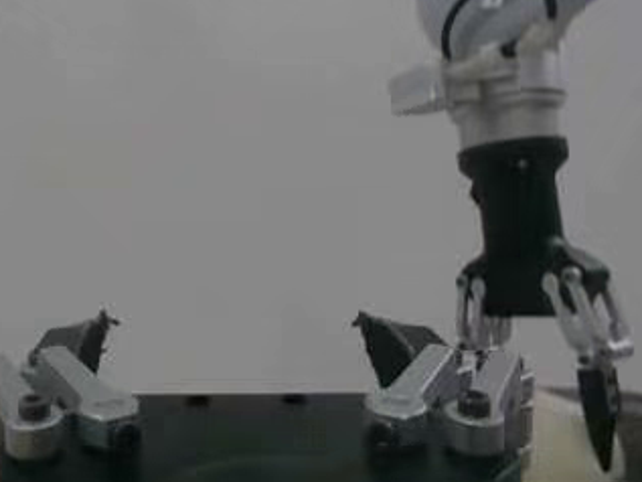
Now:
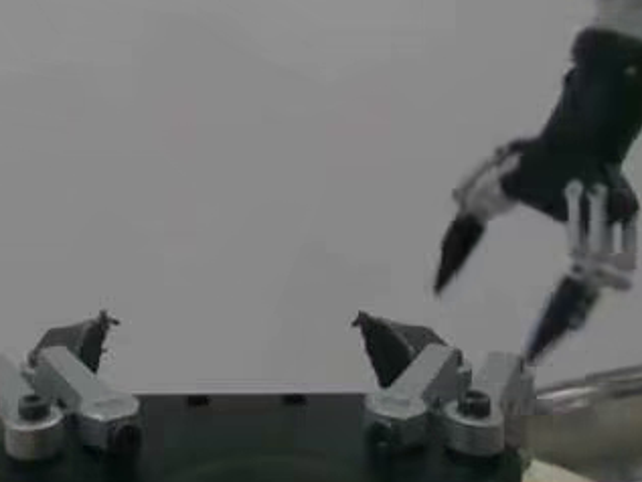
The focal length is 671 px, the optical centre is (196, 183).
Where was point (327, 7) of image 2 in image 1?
[285, 21]
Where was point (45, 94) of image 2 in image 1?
[3, 53]
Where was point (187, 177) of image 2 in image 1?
[126, 157]
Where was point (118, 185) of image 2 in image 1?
[59, 153]
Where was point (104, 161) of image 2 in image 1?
[49, 127]
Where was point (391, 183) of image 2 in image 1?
[316, 196]
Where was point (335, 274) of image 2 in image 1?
[249, 271]
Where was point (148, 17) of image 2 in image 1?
out of view
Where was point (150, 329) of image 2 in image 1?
[66, 294]
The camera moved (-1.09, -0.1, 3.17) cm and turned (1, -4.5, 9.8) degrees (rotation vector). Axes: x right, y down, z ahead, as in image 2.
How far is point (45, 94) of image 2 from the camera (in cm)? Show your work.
Same point in image 1: (3, 53)
Lens distortion: small
Without the rotation = (3, 53) rotated by (-1, 4.5, -9.8) degrees = (41, 97)
Disparity in x = 41 - 45 = -4 px, too small to triangulate
Depth by eye: about 63.6 cm
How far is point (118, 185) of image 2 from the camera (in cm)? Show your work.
Same point in image 1: (59, 153)
Lens distortion: small
Without the rotation = (59, 153) rotated by (-1, 4.5, -9.8) degrees = (111, 184)
Disparity in x = 111 - 118 = -7 px, too small to triangulate
Depth by eye: about 63.6 cm
